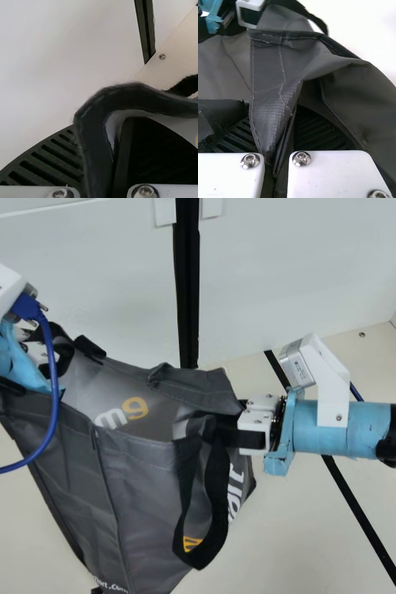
Along the viewing direction, how far away is the surface at (x=136, y=5)? (in millimeters) Digits only. 364
Along the viewing direction, how far away is the surface at (x=17, y=133)? (in millimeters) Digits only. 316
Along the viewing direction, how far away is the surface at (x=27, y=133)? (in millimeters) Digits only. 329
Along the viewing direction, how far away is the surface at (x=151, y=11)? (in millimeters) Digits only. 402
Along the viewing direction, how far away is the surface at (x=31, y=55)? (in millimeters) Digits only. 267
Along the viewing direction, how far away is the surface at (x=166, y=24)? (in millimeters) Digits only. 467
How far away does the surface at (x=121, y=0) sit from the point where this was shot? (in millimeters) Digits only. 330
The surface at (x=17, y=133) is how far from the surface at (x=31, y=55)? (in millimeters) Digits only. 104
